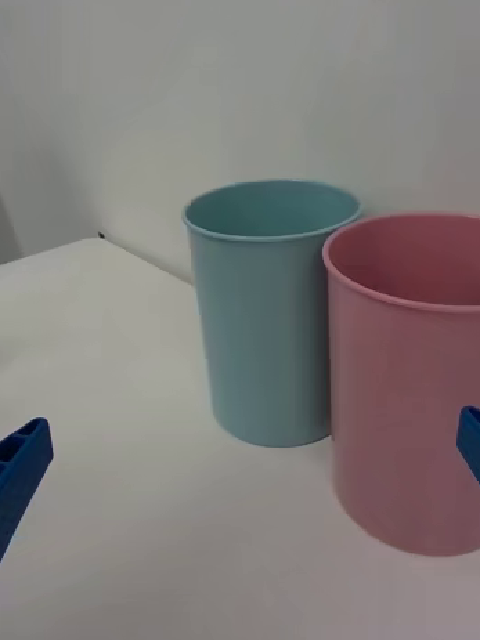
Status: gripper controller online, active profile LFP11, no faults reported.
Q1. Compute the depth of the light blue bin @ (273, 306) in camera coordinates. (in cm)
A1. The depth is 45.5 centimetres.

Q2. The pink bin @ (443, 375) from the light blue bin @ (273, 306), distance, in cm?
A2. Estimated: 15.8 centimetres.

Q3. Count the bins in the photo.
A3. There are two bins.

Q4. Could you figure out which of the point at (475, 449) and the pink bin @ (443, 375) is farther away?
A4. The pink bin @ (443, 375) is deeper.

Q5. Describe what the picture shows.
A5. A blue-green container and a pink one stand side by side on a white surface against a pale wall, with blue gripper fingers at the edges.

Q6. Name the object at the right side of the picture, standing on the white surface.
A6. a pink bin

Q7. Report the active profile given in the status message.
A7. The active profile is LFP11.

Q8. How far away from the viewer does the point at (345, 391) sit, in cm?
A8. The camera is 41.1 centimetres from the point at (345, 391).

